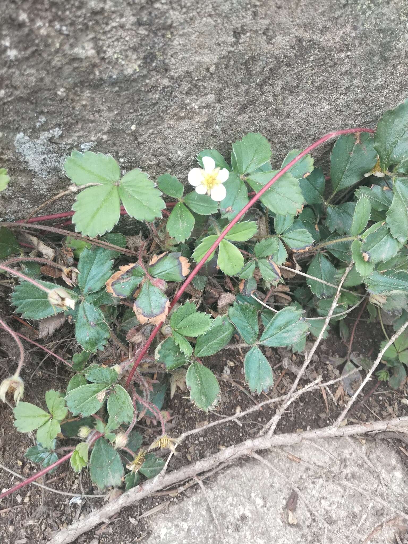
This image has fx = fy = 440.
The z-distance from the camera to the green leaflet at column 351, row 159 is 23.6 cm.
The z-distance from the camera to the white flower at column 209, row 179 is 20.6 cm.
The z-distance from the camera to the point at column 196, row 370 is 22.3 cm.
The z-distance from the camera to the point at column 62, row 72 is 17.3 cm.
